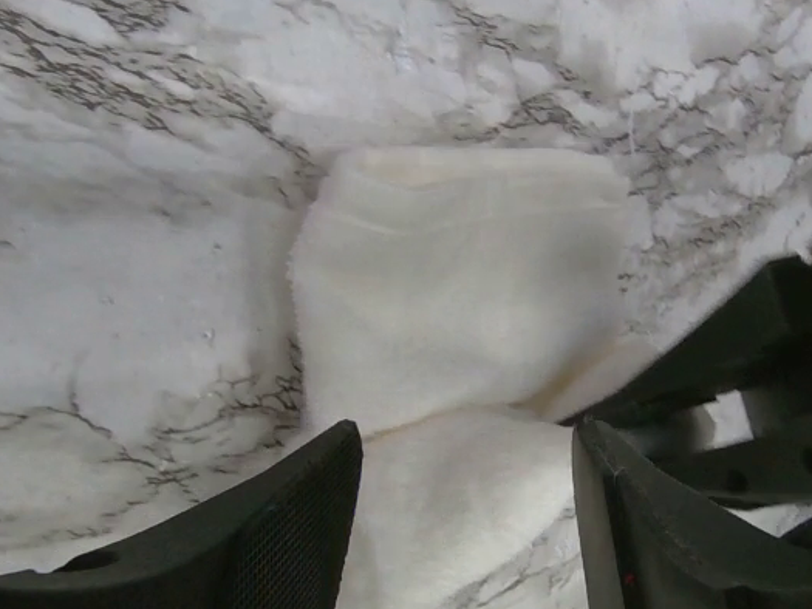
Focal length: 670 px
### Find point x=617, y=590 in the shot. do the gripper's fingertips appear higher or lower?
Higher.

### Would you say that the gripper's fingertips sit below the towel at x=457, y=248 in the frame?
Yes.

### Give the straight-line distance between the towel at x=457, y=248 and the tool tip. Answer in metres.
About 0.108 metres.

